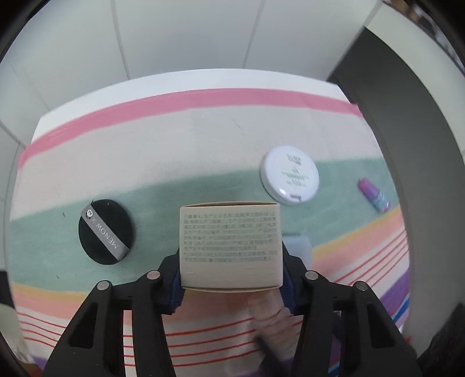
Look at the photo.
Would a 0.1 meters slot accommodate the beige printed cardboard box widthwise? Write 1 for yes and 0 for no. 1
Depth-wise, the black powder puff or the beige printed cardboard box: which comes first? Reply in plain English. The beige printed cardboard box.
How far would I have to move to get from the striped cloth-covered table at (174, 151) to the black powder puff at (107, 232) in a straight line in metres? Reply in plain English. Best guess: 0.093 meters.
